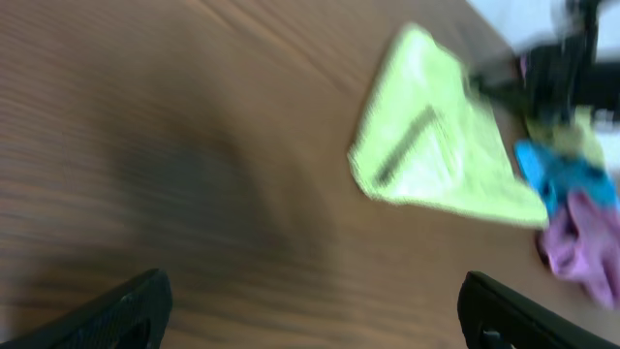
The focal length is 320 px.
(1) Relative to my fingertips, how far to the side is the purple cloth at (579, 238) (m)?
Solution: The left/right displacement of the purple cloth relative to the tool tip is 0.335 m to the right.
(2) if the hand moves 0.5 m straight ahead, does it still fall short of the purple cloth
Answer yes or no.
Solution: No.
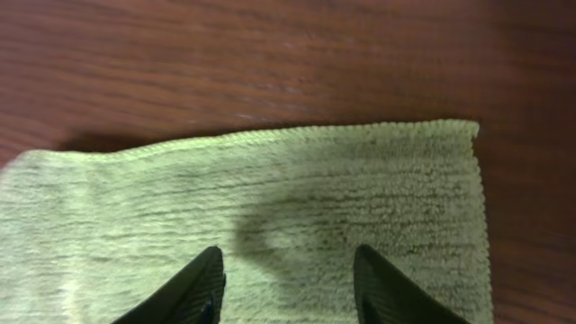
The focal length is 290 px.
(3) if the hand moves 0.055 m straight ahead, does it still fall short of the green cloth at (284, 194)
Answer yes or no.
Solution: No.
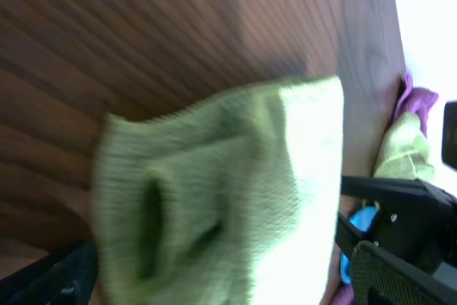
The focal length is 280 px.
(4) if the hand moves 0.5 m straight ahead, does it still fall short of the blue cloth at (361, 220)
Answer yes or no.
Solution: No.
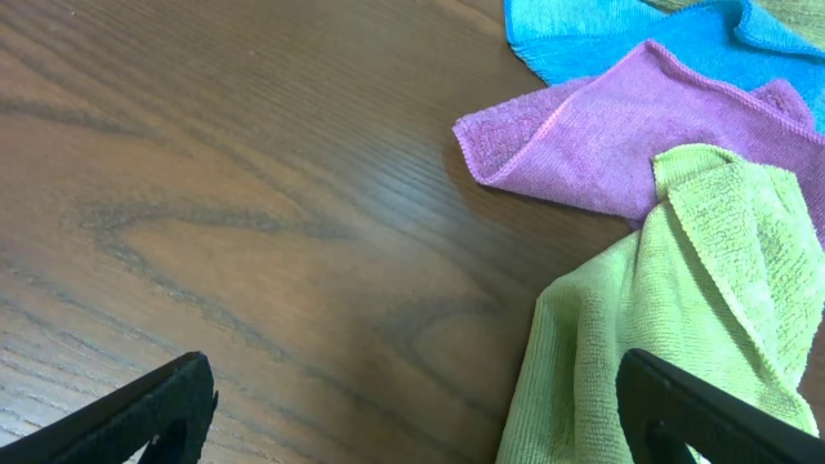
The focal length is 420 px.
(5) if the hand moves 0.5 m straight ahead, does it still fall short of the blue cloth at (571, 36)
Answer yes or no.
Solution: No.
